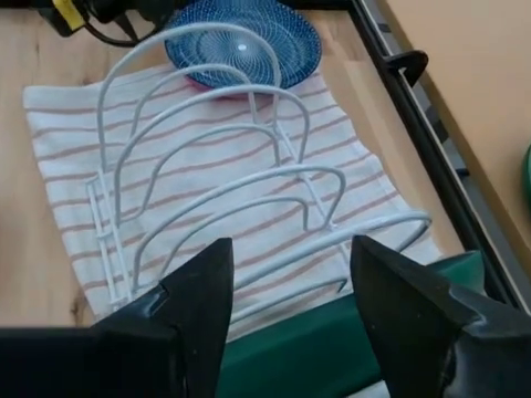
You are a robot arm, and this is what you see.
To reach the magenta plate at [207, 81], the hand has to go left.
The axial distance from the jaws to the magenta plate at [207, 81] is 412 millimetres.
